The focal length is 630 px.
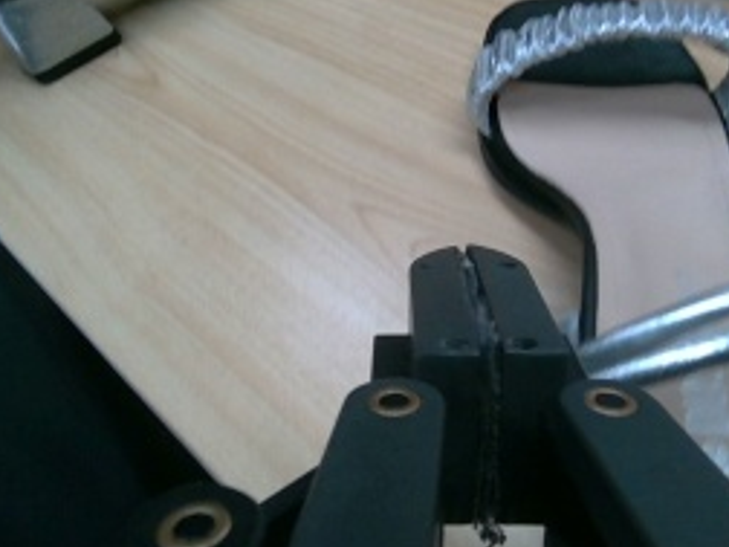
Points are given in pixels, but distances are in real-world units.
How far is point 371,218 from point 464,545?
0.389 ft

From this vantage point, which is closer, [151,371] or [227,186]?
[151,371]

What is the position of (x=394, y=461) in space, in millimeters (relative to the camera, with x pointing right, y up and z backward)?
(3, -19, -62)

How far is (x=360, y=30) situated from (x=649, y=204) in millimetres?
177

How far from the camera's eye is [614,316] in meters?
0.16

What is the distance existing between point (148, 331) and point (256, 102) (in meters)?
0.12

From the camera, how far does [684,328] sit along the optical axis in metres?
0.11

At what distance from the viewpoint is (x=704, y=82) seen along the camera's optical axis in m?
0.22

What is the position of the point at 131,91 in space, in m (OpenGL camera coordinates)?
(-0.113, 0.089, -0.315)

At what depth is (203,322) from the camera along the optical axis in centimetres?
22.5

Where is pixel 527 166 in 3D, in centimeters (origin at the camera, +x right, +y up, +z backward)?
(5.6, 3.7, -21.2)

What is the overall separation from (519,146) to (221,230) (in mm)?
117

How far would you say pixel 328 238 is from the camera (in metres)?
0.23

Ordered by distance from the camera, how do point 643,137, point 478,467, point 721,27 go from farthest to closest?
point 643,137 → point 721,27 → point 478,467

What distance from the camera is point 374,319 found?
0.21 m

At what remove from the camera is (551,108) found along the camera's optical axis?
0.23 m

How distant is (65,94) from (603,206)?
0.27 m

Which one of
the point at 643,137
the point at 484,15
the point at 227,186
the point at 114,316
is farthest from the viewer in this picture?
the point at 484,15

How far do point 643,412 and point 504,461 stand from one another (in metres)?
0.02

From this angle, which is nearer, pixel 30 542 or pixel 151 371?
pixel 151 371

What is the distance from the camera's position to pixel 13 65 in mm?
350

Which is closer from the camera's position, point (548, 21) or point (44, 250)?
point (548, 21)

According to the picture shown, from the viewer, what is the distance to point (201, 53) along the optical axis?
322mm
